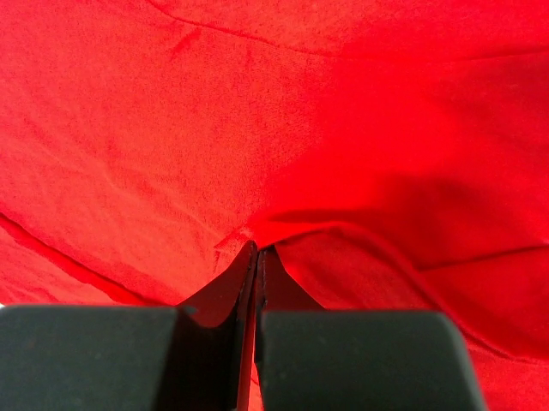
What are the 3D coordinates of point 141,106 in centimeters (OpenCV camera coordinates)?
(-7.3, -5.7, 18.3)

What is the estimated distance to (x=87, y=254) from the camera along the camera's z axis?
275mm

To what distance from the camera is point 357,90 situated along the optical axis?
0.130 m

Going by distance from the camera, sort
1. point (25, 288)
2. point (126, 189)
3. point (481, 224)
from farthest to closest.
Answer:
point (25, 288), point (126, 189), point (481, 224)

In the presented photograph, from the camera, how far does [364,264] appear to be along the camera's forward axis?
15.6cm

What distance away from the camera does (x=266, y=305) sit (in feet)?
0.258

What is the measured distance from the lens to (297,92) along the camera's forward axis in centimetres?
14.1

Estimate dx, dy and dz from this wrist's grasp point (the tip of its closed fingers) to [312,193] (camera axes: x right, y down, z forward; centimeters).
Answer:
(2.4, -2.5, 0.9)

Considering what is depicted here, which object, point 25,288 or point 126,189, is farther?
point 25,288

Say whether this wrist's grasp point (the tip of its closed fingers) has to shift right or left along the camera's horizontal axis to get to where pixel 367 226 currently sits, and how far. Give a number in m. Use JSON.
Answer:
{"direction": "right", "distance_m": 0.048}

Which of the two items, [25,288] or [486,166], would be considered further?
[25,288]

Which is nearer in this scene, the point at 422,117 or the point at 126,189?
the point at 422,117

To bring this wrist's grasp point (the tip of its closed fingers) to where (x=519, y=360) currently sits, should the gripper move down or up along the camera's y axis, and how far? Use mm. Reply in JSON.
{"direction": "down", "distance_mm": 47}

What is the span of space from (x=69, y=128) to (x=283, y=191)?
0.155 m

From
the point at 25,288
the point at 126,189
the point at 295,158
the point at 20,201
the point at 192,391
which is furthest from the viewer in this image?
the point at 25,288

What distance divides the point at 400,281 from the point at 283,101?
0.314 feet

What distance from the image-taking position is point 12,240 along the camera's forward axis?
321mm

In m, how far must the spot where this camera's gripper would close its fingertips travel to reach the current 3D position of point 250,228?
0.034

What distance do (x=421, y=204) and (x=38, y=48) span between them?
232 millimetres

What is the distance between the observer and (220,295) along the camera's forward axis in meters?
0.084

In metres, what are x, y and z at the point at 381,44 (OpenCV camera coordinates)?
(0.038, -0.060, 0.120)

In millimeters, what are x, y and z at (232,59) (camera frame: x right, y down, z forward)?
(-18, -67, 147)

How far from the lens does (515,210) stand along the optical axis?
123mm

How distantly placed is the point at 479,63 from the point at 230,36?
9.7 cm

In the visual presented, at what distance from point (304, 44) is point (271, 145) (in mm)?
45

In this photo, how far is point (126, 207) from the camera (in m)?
0.227

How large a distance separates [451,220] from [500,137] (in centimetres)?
3.6
